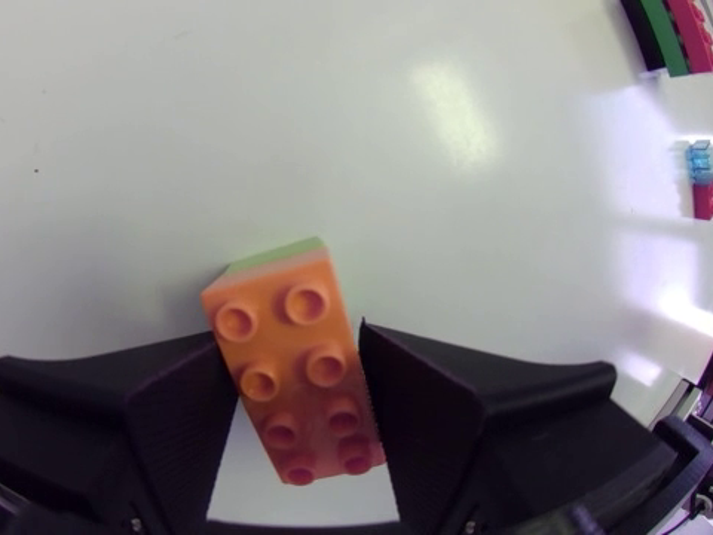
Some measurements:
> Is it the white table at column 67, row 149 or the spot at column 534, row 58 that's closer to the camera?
white table at column 67, row 149
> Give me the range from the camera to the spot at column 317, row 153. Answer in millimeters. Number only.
107
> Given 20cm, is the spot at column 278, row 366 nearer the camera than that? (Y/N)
Y
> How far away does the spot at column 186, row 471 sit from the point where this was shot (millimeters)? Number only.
72
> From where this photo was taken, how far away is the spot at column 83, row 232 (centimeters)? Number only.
9.3
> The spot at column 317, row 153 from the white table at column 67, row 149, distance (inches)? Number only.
3.8
